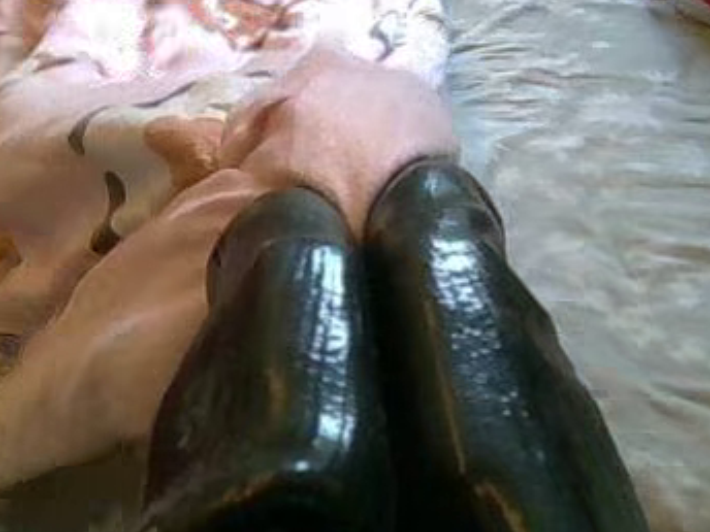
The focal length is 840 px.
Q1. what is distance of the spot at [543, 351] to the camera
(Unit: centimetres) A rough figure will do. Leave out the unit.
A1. 6

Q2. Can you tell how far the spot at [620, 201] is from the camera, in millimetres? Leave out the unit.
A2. 748

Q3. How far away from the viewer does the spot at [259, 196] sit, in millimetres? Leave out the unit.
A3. 91

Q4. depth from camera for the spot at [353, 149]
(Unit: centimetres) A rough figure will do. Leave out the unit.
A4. 10

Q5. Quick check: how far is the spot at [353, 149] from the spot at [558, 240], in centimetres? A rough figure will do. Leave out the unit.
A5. 62

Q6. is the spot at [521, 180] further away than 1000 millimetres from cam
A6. no

